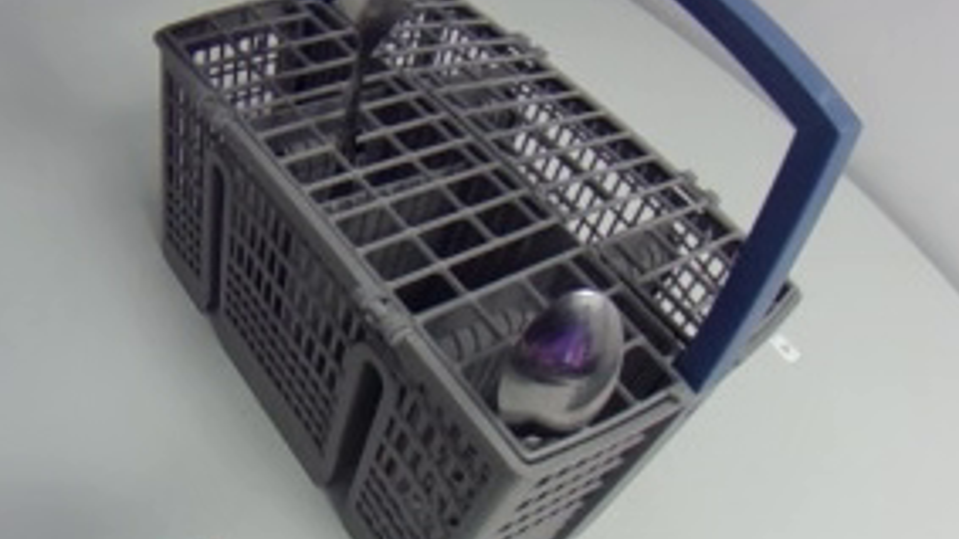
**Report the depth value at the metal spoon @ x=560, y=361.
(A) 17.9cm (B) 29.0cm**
A

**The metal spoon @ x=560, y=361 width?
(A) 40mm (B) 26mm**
B

